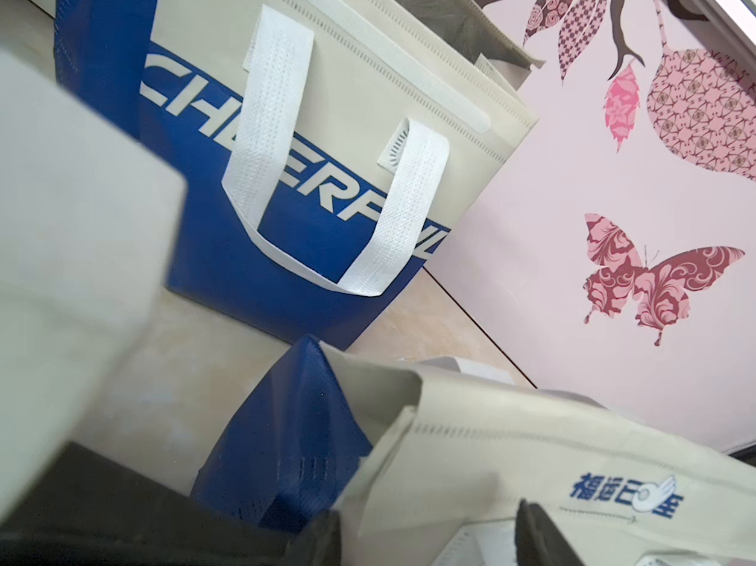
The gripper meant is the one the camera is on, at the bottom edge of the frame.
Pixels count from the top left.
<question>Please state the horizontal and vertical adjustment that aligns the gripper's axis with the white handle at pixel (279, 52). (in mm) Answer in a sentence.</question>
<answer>In the tool frame, pointing the fingers straight at the white handle at pixel (279, 52) calls for a shift of 75 mm left and 100 mm up.</answer>
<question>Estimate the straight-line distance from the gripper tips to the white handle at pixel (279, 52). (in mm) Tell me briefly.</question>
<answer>roughly 209 mm</answer>
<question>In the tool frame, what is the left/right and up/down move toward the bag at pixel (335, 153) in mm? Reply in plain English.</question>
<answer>59 mm left and 51 mm up to line up with the bag at pixel (335, 153).</answer>
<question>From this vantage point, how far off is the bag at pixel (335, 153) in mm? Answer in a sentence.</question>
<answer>I'd say 251 mm.</answer>
